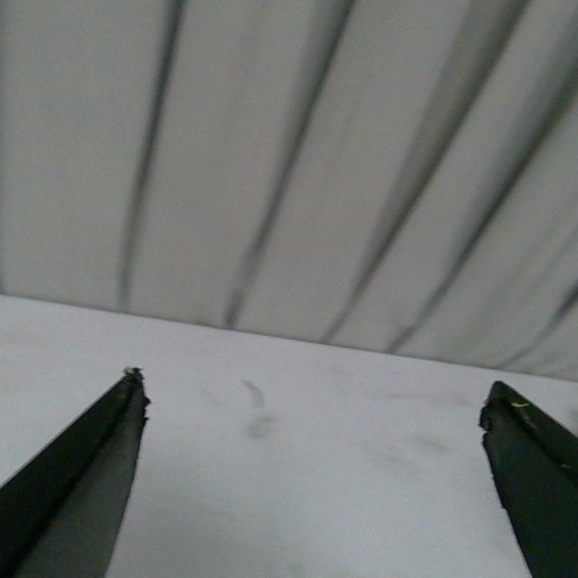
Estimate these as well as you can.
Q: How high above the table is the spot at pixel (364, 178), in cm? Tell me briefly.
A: It's 22.2 cm up.
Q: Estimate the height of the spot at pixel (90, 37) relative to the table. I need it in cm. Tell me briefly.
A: Its height is 28.2 cm.
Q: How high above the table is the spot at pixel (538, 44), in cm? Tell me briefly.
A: Its height is 35.8 cm.
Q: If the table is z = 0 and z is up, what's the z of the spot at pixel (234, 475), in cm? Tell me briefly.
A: Its height is 0.0 cm.
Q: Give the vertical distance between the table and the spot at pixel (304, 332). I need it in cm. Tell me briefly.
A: Its height is 2.2 cm.
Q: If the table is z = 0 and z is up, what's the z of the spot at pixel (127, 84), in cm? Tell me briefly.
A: Its height is 25.5 cm.
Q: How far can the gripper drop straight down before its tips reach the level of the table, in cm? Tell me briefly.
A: I'd estimate 31.7 cm.
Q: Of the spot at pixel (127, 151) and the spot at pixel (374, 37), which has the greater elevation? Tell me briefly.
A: The spot at pixel (374, 37) is higher.
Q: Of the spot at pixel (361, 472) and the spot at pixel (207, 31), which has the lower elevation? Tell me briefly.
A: It's the spot at pixel (361, 472).
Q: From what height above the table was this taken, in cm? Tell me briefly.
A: The camera is at 38.7 cm.
